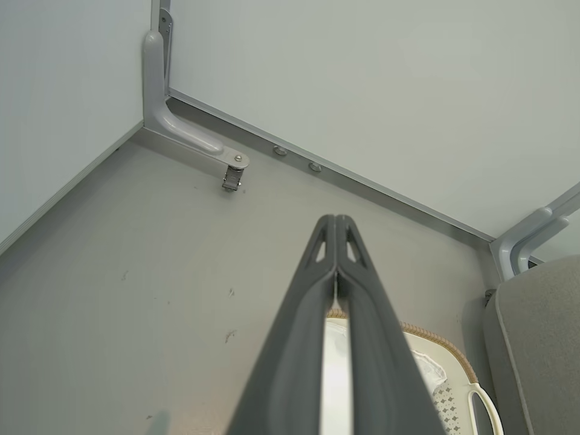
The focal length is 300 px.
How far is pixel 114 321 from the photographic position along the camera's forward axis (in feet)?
1.497

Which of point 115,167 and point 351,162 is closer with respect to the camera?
point 115,167

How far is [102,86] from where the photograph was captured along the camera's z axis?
1.407 ft

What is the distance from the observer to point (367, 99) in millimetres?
579

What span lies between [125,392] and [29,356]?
128mm

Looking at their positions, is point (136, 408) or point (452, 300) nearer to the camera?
point (136, 408)

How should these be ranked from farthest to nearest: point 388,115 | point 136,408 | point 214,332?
1. point 388,115
2. point 214,332
3. point 136,408

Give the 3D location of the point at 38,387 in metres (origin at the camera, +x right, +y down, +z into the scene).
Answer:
(-0.308, 0.209, 0.390)

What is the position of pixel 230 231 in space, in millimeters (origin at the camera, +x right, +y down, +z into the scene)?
(-113, 27, 603)

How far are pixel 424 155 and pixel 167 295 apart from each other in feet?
1.915

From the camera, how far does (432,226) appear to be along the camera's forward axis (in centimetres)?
82.7

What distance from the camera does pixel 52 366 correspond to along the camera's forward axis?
406 mm

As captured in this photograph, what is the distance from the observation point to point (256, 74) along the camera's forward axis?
598mm

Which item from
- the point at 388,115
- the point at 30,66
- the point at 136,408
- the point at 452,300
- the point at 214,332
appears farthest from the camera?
the point at 452,300

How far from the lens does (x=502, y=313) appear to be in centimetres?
54.1

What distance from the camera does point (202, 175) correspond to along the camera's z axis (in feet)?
2.165

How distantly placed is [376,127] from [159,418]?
62.0 cm

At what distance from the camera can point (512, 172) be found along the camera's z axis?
615 millimetres

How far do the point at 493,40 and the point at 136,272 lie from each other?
2.333ft

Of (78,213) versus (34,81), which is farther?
(78,213)

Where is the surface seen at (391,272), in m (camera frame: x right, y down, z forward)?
(0.239, 0.128, 0.674)

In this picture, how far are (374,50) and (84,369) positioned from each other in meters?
0.664

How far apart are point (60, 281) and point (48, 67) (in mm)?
296
